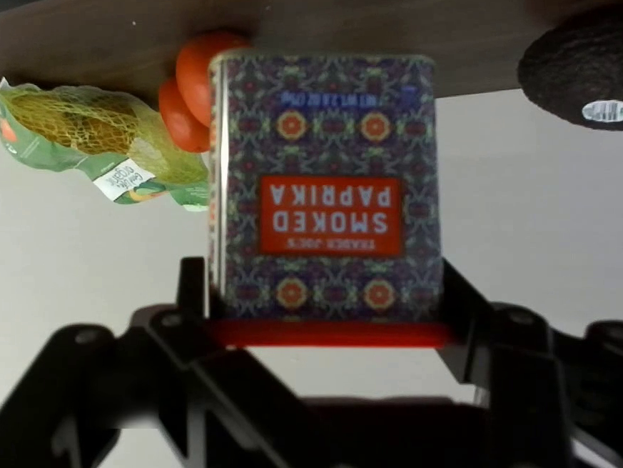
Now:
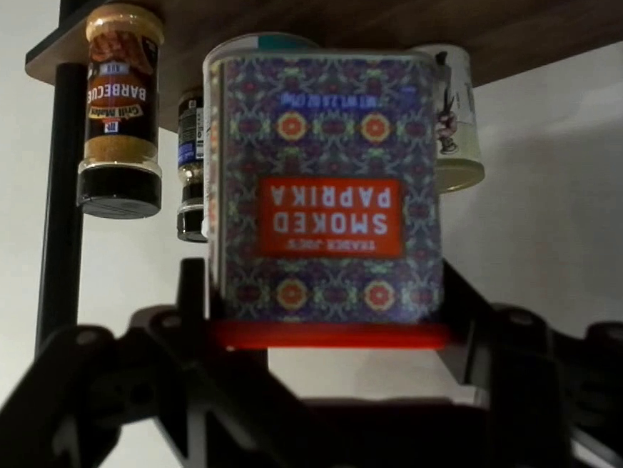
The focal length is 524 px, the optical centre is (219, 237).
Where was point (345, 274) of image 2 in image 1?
moved
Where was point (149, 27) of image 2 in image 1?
out of view
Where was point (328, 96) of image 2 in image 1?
moved
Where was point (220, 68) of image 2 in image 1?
moved
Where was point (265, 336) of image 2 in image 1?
moved
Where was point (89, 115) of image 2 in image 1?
out of view
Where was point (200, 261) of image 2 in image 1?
on the gripper
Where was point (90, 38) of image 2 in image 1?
out of view
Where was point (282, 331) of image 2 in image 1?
moved
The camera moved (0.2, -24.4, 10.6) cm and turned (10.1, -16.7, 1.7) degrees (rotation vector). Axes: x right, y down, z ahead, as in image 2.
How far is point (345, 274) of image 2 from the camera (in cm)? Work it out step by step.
Same point in image 1: it moved, so can't triangulate
Depth ~ 13.5 cm
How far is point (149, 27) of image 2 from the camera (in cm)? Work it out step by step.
Same point in image 1: out of view, so can't triangulate
Depth ~ 35.9 cm
